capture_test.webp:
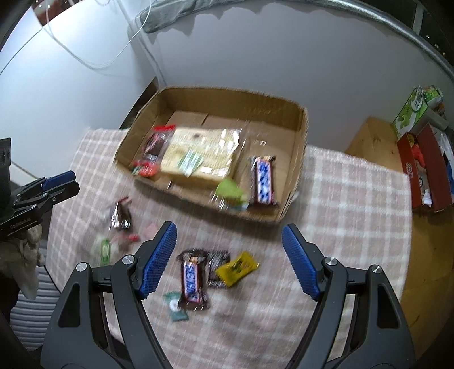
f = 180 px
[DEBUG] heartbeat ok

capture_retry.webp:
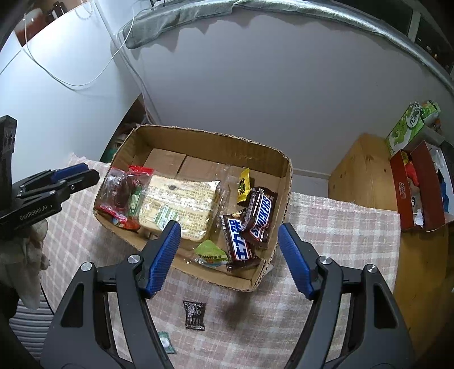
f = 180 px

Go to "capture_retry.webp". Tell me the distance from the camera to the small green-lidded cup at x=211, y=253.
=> The camera is 19.0 cm from the small green-lidded cup at x=211, y=253.
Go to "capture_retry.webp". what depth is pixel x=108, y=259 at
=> It's roughly 23.5 cm from the lens.
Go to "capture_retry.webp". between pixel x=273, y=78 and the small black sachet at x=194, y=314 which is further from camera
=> I think pixel x=273, y=78.
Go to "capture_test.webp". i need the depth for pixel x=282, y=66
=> Roughly 50.7 cm from the viewpoint.
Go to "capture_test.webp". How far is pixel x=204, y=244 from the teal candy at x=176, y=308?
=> My estimate is 10.5 cm.
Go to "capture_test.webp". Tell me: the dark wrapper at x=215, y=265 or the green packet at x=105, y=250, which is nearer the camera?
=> It's the dark wrapper.
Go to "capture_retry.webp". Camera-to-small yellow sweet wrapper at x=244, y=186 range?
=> Around 23.5 cm.
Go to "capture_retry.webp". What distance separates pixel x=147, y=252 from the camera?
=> 8.1 cm, roughly.
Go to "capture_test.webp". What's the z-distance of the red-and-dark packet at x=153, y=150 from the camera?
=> I'd estimate 25.8 cm.
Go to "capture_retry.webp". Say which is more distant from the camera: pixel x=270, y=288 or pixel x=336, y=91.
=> Pixel x=336, y=91 is deeper.
